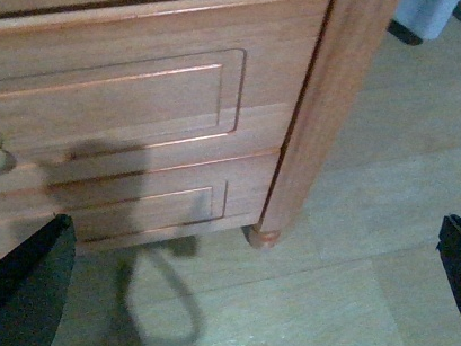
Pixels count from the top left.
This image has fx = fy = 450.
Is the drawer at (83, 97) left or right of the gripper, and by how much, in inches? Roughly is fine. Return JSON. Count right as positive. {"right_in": -3}
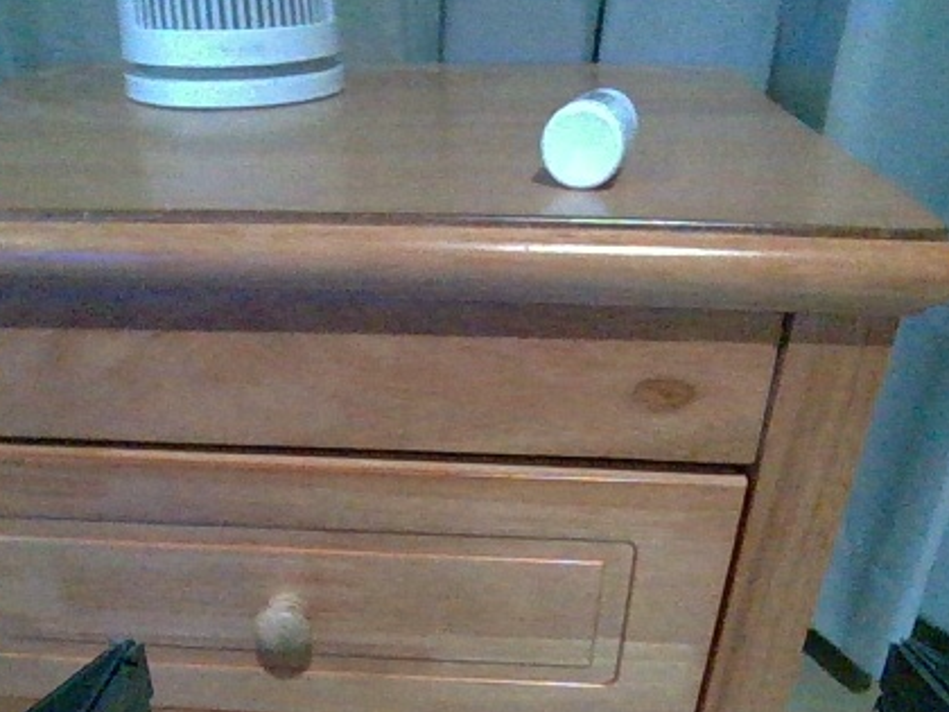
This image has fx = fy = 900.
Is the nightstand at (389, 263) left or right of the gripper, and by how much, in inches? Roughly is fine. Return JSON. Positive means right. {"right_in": -1}
